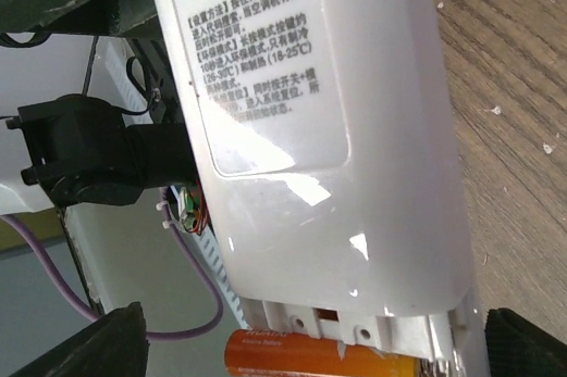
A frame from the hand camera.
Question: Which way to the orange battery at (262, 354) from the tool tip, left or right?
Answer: Easy: left.

